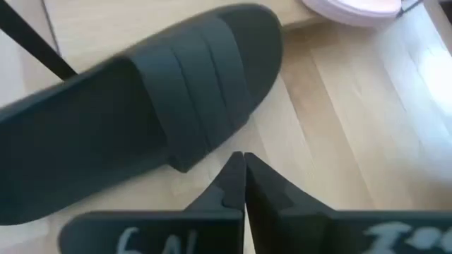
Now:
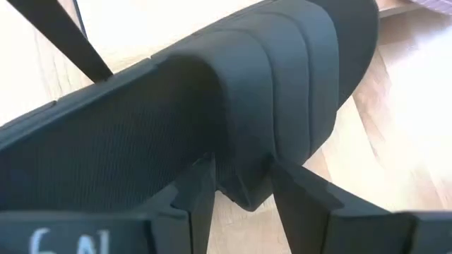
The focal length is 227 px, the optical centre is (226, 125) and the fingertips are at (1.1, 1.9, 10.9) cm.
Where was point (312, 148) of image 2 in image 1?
[233, 130]
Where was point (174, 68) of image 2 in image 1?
[119, 69]
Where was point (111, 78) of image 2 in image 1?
[74, 77]
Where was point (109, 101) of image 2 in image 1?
[71, 95]
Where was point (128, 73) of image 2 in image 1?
[86, 72]
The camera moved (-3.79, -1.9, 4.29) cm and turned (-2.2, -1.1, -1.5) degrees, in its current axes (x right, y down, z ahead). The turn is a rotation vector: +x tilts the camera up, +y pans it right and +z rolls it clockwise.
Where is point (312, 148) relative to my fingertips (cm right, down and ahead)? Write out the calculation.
Same point in image 1: (233, 130)
Lens distortion: small
Corrected for the turn = (233, 130) rotated by (2.2, 1.1, 1.5) degrees = (237, 122)
Shift in x = 237 - 312 = -75 px
Pixels from centre = 237 - 226 = 11 px
Depth = (focal length · move right - pixels from centre · move ahead) / shift = (227 · (-3.79) - 11 · 4.29) / (-75) = (-860.33 - 47.19) / (-75) = -907.52 / (-75) = 12.1 cm
Right of the camera = (x - centre x) · depth / focal length = (312 - 226) · 12.1 / 227 = 4.6 cm
Down from the camera = (y - centre y) · depth / focal length = (148 - 125) · 12.1 / 227 = 1.2 cm
Offset = (right, down, depth) - fingertips = (4.6, 1.2, 12.1) - (1.1, 1.9, 10.9) = (3.5, -0.7, 1.2) cm
Between the fingers? maybe
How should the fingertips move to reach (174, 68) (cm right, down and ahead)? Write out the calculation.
Same point in image 1: (119, 69)
Lens distortion: small
Corrected for the turn = (119, 69) rotated by (2.2, 1.1, 1.5) degrees = (125, 57)
Shift in x = 125 - 174 = -49 px
Pixels from centre = 125 - 226 = -101 px
Depth = (focal length · move right - pixels from centre · move ahead) / shift = (227 · (-3.79) - (-101) · 4.29) / (-49) = (-860.33 - (-433.29)) / (-49) = -427.04 / (-49) = 8.7 cm
Right of the camera = (x - centre x) · depth / focal length = (174 - 226) · 8.7 / 227 = -2.0 cm
Down from the camera = (y - centre y) · depth / focal length = (68 - 125) · 8.7 / 227 = -2.2 cm
Offset = (right, down, depth) - fingertips = (-2.0, -2.2, 8.7) - (1.1, 1.9, 10.9) = (-3.1, -4.1, -2.2) cm
Between the fingers? no
